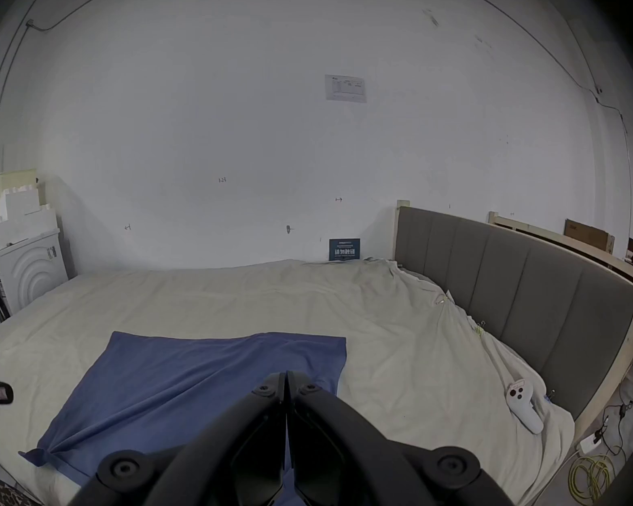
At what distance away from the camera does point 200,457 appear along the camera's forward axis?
3.8 cm

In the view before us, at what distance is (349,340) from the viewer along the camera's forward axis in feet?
1.80

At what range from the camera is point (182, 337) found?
20.65 inches

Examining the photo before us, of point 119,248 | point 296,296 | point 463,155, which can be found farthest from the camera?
point 463,155

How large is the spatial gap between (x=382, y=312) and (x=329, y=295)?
19.8 centimetres

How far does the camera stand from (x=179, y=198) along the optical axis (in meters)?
1.07

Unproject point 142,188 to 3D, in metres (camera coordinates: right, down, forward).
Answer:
(-0.961, -0.396, 1.017)

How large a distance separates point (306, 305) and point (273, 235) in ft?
1.91

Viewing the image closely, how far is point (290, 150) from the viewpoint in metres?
1.11

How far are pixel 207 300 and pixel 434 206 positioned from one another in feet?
4.35

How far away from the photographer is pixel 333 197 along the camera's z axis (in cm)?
120.5

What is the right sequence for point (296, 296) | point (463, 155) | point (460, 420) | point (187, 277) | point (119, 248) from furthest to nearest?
point (463, 155) → point (119, 248) → point (187, 277) → point (296, 296) → point (460, 420)

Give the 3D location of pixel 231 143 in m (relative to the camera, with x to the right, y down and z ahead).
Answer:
(-0.423, -0.578, 1.050)

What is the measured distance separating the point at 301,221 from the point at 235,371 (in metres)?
0.90

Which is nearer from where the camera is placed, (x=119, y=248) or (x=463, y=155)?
(x=119, y=248)

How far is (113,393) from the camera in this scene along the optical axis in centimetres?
29.0

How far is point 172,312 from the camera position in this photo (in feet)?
2.11

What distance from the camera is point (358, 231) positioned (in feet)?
4.17

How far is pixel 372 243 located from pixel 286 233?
0.49 m

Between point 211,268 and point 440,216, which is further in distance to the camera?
point 211,268

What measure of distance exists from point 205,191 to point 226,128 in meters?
0.36

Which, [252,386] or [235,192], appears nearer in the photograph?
[252,386]

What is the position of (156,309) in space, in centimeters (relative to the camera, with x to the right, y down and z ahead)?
(-55.7, 19.0, 65.4)
